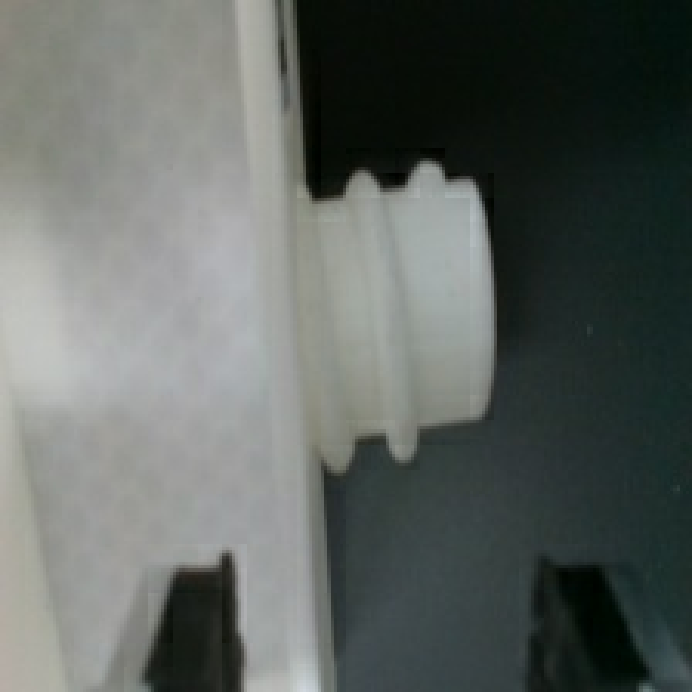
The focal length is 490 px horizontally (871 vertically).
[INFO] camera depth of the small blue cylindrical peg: not in view
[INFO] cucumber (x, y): not visible
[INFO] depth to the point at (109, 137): 9.3 centimeters
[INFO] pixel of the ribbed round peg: (403, 310)
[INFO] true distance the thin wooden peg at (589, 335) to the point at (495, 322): thin wooden peg not found
